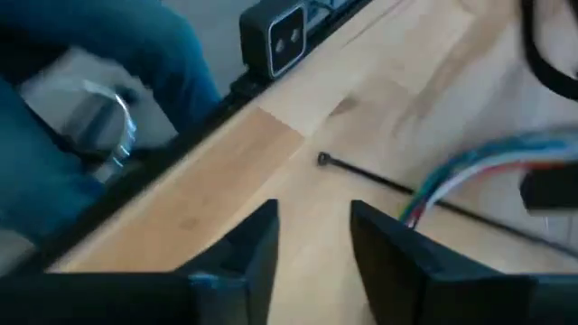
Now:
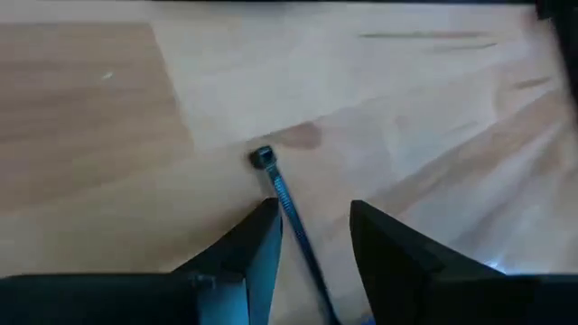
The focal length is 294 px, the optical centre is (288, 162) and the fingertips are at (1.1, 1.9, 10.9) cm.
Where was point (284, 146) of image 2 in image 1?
[339, 114]
